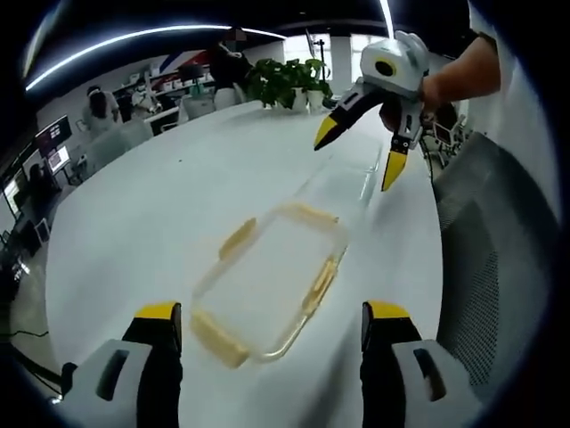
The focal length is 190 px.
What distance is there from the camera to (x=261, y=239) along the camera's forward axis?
0.227 m

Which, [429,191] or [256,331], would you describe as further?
[429,191]

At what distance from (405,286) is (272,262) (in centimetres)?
15.2

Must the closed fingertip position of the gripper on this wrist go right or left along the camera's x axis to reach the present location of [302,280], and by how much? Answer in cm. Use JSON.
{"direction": "right", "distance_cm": 2.4}

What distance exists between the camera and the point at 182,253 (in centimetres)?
21.4

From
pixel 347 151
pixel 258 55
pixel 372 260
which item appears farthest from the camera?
pixel 258 55

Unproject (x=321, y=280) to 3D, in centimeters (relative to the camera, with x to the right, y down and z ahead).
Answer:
(3.3, 5.3, 14.7)

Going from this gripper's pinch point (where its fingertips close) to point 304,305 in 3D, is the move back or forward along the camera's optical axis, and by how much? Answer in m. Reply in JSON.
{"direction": "forward", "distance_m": 0.037}

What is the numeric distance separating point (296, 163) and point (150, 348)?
372 mm

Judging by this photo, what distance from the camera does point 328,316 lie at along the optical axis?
0.152 meters

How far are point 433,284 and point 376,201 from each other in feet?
0.522

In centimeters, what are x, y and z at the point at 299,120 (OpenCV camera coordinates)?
(7.3, -36.5, 65.6)

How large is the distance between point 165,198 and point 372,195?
373 mm

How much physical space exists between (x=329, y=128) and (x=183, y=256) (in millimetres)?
244

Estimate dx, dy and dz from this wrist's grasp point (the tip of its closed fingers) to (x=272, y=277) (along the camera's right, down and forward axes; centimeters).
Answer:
(-0.5, 1.2, 6.2)

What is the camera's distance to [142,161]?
508 millimetres

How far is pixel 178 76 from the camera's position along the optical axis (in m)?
3.154

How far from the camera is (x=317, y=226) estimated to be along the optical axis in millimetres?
237

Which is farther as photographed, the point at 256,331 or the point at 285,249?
the point at 285,249

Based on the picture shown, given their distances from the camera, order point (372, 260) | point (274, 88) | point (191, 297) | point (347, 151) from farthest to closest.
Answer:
point (274, 88), point (347, 151), point (372, 260), point (191, 297)

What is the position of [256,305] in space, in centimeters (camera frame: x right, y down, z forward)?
(-2.3, 8.4, 16.4)

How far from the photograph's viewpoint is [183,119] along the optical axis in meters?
2.144

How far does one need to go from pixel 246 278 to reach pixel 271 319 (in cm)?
5.2

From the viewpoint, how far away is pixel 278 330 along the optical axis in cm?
14.4

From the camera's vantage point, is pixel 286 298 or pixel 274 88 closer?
pixel 286 298

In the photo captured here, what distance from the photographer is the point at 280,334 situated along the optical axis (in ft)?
0.464

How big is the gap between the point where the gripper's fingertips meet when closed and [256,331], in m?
0.058
